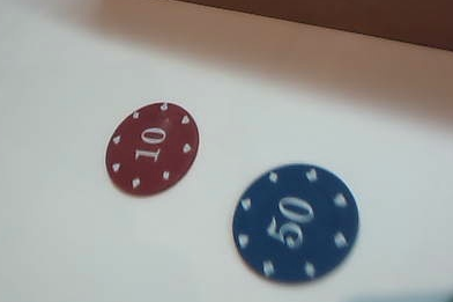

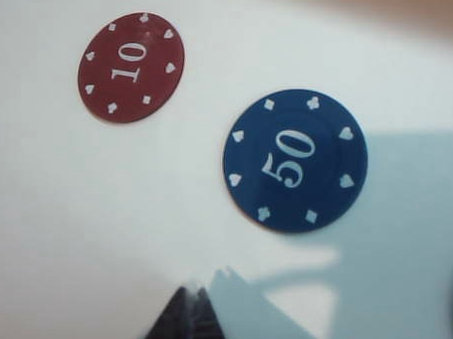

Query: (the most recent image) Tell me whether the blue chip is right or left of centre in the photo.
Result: right
